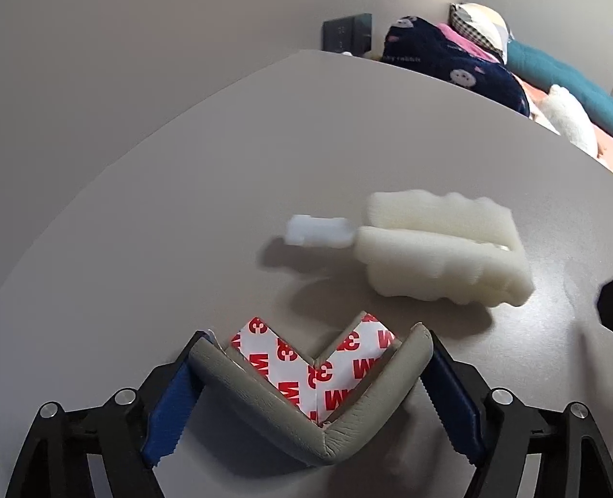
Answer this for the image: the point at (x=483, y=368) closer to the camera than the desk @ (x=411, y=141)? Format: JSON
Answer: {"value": true}
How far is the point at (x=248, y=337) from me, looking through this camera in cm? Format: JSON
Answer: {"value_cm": 10.3}
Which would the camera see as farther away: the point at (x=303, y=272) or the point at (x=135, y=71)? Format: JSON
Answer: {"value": "point at (x=135, y=71)"}
